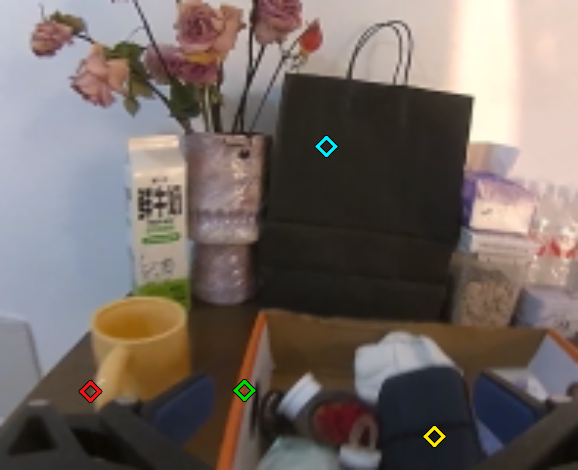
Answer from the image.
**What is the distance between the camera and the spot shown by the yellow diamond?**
24.5 cm

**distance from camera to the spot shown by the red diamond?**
35.7 cm

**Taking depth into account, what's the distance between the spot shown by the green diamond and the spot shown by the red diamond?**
19.9 cm

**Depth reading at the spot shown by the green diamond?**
27.2 cm

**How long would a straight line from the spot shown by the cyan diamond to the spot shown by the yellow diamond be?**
38.0 cm

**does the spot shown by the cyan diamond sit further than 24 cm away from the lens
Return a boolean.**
true

